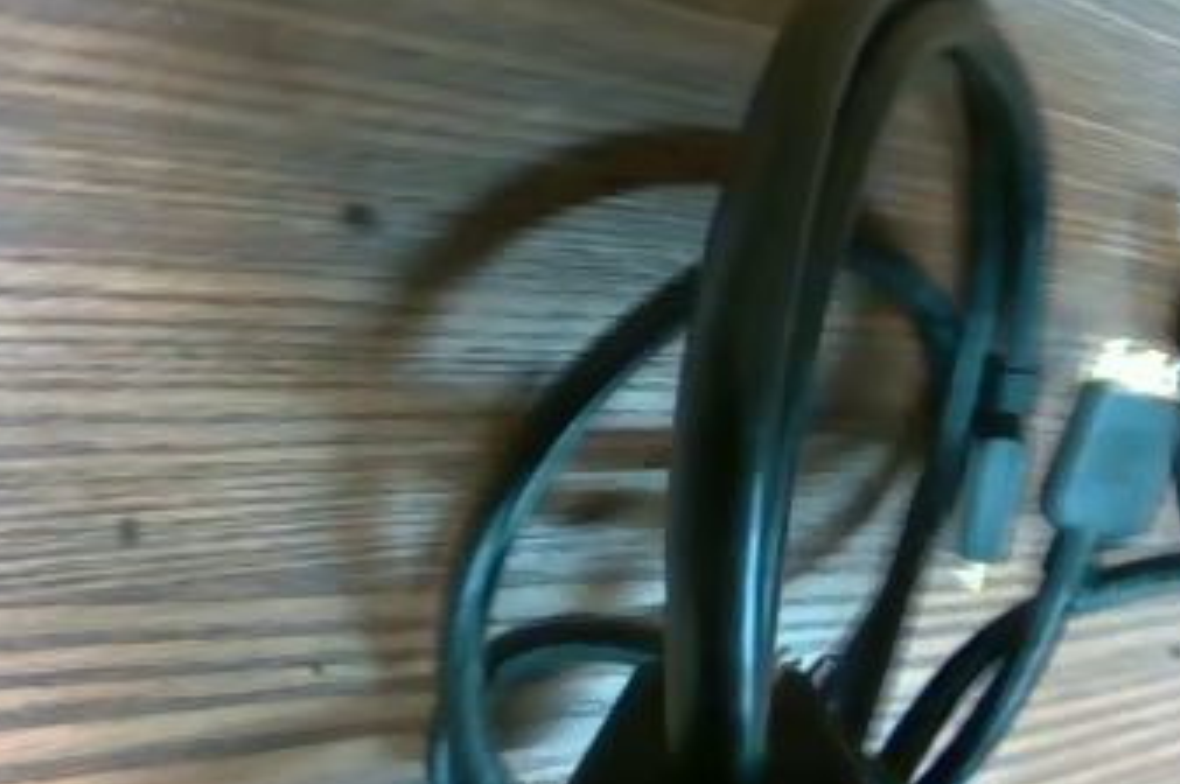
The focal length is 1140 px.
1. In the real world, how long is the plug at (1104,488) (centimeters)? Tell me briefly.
At full length, the plug at (1104,488) measures close to 4.0 centimetres.
